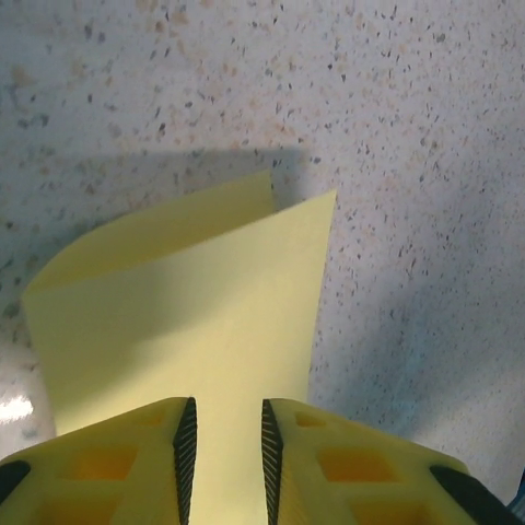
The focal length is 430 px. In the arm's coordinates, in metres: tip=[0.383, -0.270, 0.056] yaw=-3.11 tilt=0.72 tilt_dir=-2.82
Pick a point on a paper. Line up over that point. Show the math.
Paper: at (190, 295)
Going straight down, the gripper lands at: (135, 348)
Error right in the picture ≈ 0.019 m
Error up in the picture ≈ 0.012 m
Picture right, in the arm's axes = (cos(yaw), sin(yaw)) = (cos(-3.11), sin(-3.11)) = (-1.000, -0.032)
Picture up, in the arm's axes = (-sin(yaw), cos(yaw)) = (0.032, -1.000)
Move = error right × picture right + error up × picture up = 0.019 × (-1.000, -0.032) + 0.012 × (0.032, -1.000) = (-0.019, -0.013) m
New position = tip + move = (0.383, -0.270) + (-0.019, -0.013) = (0.364, -0.283) m
Distance to move = √((-0.019)² + (-0.013)²) = 0.023 m
Lined up before the move (within 0.02 m)? 0.023 ≥ 0.02, so no
